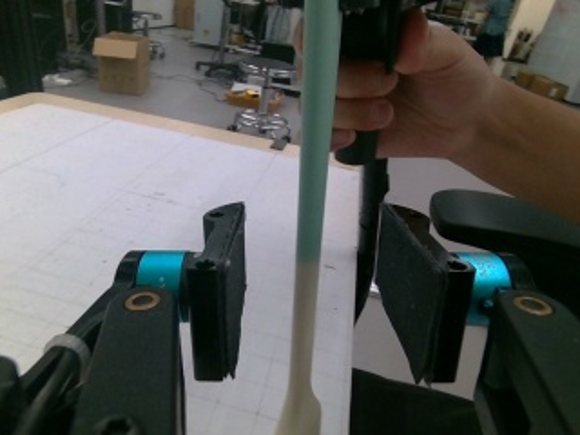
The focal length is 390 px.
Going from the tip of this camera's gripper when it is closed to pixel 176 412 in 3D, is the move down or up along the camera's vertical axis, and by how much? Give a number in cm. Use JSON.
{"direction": "down", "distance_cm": 1.6}

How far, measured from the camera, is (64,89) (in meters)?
2.684

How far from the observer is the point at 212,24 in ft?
14.150

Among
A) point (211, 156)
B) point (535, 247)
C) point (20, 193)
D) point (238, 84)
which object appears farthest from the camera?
point (238, 84)

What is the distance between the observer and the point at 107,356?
2.12 inches

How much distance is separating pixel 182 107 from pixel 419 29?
2.757m

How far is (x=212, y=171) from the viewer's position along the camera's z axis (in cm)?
47.9

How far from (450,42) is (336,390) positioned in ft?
0.668

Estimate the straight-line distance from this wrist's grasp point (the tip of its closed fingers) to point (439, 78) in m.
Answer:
0.147

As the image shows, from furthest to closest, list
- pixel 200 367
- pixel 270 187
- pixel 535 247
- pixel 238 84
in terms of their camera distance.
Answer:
1. pixel 238 84
2. pixel 270 187
3. pixel 535 247
4. pixel 200 367

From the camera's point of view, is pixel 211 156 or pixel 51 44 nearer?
pixel 211 156

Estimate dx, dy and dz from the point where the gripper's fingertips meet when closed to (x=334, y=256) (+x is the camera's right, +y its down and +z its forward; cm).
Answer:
(3.6, 2.8, 25.2)

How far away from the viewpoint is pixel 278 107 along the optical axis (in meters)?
2.995

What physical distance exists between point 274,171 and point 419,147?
0.931ft

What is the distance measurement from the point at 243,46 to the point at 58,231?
421.2 centimetres

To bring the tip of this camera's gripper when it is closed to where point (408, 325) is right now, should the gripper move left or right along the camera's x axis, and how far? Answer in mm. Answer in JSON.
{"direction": "right", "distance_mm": 20}

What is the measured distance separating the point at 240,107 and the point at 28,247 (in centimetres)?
270.9

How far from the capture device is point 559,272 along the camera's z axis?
0.347 metres

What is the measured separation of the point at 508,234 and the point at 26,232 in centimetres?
40.9

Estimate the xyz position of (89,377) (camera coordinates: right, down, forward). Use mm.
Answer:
(-26, 21, 50)

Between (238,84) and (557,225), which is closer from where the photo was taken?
(557,225)

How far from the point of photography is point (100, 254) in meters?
0.311

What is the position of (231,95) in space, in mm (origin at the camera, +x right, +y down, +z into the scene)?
(-432, -892, 2850)

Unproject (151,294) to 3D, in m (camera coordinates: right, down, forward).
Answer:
(-0.024, 0.013, 0.068)

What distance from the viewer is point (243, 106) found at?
2.845 metres

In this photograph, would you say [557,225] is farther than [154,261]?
Yes

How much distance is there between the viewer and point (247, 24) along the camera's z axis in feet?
12.730
